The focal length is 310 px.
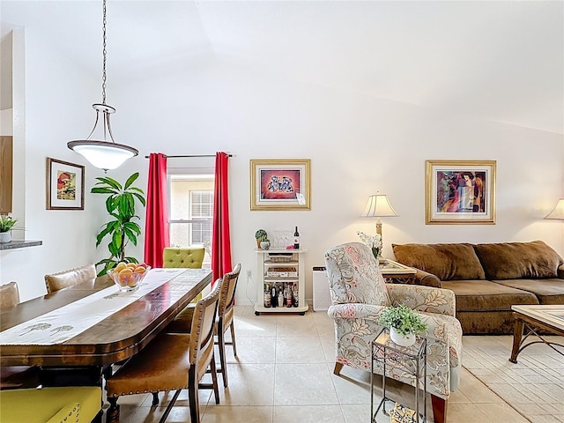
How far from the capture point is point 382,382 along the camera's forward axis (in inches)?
93.9

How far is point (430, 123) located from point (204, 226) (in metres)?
3.51

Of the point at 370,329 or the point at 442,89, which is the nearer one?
the point at 370,329

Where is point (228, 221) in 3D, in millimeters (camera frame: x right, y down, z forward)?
(-730, 139, 4277)

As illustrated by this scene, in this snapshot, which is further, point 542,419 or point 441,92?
point 441,92

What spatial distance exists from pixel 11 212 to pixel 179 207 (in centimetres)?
187

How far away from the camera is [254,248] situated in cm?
442

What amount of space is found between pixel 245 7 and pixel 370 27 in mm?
1173

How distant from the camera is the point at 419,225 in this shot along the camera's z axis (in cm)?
441

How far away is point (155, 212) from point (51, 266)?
1.28 metres

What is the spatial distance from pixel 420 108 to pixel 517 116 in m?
1.19

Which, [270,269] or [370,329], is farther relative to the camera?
[270,269]

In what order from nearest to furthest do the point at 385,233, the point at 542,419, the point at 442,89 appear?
1. the point at 542,419
2. the point at 442,89
3. the point at 385,233

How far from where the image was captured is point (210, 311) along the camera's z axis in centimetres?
176

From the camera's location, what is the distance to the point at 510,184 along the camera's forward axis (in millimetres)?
4383

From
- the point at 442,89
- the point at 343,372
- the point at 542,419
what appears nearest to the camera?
the point at 542,419

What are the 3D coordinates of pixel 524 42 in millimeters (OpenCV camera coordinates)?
(2114, -1469, 2721)

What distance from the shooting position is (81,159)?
156 inches

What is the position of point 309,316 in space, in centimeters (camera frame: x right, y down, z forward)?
(35, 133, 394)

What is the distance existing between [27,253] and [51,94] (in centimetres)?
170

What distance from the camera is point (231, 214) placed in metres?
4.39

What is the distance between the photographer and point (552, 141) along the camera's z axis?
14.3 ft

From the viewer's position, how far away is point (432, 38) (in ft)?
9.36
